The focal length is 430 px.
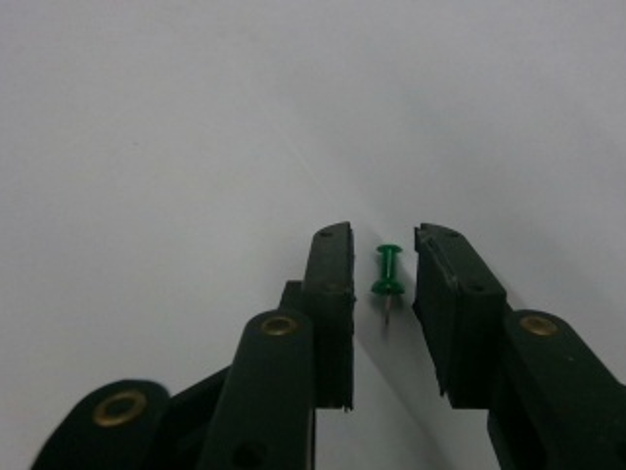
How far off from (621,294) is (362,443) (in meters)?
0.080

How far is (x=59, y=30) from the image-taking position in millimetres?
165

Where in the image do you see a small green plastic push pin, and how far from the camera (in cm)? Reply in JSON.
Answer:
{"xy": [386, 275], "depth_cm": 11.9}

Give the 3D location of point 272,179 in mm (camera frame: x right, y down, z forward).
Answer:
(-12, -17, 134)

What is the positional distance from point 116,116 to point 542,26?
0.146 meters

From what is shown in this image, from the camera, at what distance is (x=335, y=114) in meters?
0.137

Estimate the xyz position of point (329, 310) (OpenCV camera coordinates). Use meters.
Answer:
(0.003, 0.013, 0.075)

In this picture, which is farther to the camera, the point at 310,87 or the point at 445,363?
the point at 310,87

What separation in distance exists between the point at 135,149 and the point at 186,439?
108 mm

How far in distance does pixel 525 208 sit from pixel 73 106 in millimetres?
153

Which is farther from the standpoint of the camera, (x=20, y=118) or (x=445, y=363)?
(x=20, y=118)

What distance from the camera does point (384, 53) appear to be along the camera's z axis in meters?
0.140

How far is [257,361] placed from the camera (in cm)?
6.3

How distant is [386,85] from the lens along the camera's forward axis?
0.449 feet

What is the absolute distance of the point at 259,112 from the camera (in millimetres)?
141

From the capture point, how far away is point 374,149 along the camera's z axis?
131 mm

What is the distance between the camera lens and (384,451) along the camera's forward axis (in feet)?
0.353
